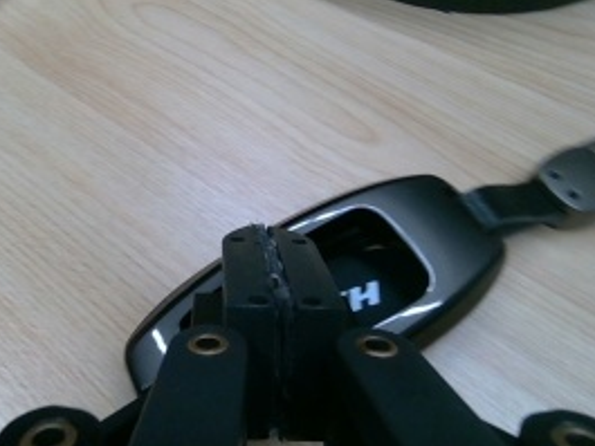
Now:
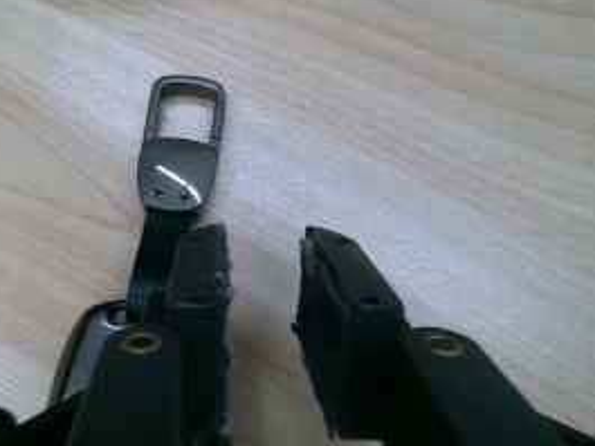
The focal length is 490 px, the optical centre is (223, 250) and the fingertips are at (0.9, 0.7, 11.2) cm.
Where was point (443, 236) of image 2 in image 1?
out of view
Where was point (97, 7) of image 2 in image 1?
[464, 46]
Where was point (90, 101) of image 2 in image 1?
[470, 117]
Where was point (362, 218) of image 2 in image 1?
out of view
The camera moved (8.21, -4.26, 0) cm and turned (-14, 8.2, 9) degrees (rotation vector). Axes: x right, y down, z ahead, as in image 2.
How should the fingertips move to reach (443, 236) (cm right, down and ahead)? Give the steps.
Same point in image 1: out of view, so can't triangulate
Depth by eye ≈ 13.4 cm
Right of the camera = (x - centre x) · depth / focal length = (443 - 223) · 13.4 / 490 = 6.0 cm
Down from the camera = (y - centre y) · depth / focal length = (236 - 250) · 13.4 / 490 = -0.4 cm
From the fingertips = (right, down, depth) - fingertips = (6.0, -0.4, 13.4) - (0.9, 0.7, 11.2) = (5.1, -1.1, 2.2) cm
Would closing now pinch that exact spot? no
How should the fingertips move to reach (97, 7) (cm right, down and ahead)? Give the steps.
Same point in image 1: (464, 46)
Lens distortion: small
With the camera's turn undone = (464, 46) rotated by (14, -8.2, -9) degrees = (364, -131)
Parallax in x = 364 - 97 = 267 px
Pixels from centre = 364 - 223 = 141 px
Depth = (focal length · move right - pixels from centre · move ahead) / parallax = (490 · 8.21 - 141 · 0) / 267 = (4022.9 - 0) / 267 = 4022.9 / 267 = 15.1 cm
Right of the camera = (x - centre x) · depth / focal length = (97 - 223) · 15.1 / 490 = -3.9 cm
Down from the camera = (y - centre y) · depth / focal length = (7 - 250) · 15.1 / 490 = -7.5 cm
From the fingertips = (right, down, depth) - fingertips = (-3.9, -7.5, 15.1) - (0.9, 0.7, 11.2) = (-4.8, -8.2, 3.9) cm
Would closing now pinch that exact spot? no
